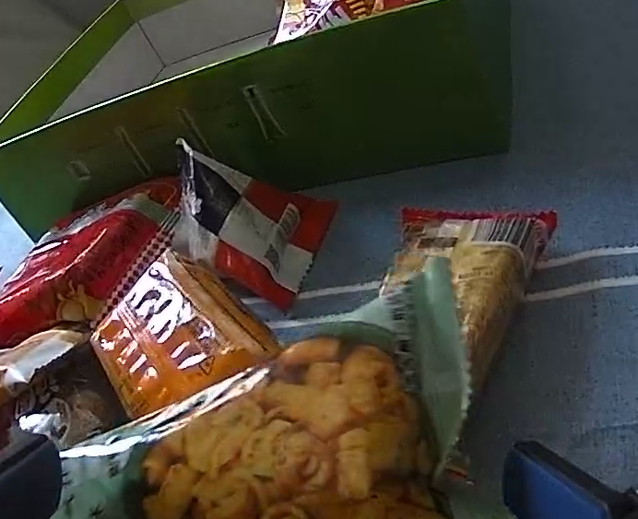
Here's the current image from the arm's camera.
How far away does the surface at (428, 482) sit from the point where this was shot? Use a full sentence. The surface at (428, 482) lies at roughly 4.9 in from the camera.
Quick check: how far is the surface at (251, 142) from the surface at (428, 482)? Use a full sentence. A straight line from the surface at (251, 142) to the surface at (428, 482) would be 7.8 in long.
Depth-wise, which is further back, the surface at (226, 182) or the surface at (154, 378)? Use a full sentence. Of the pair the surface at (226, 182) and the surface at (154, 378), the one farther out is the surface at (226, 182).
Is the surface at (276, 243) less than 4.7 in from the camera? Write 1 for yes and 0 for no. 0
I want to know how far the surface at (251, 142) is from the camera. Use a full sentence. The depth at the surface at (251, 142) is 11.5 in.
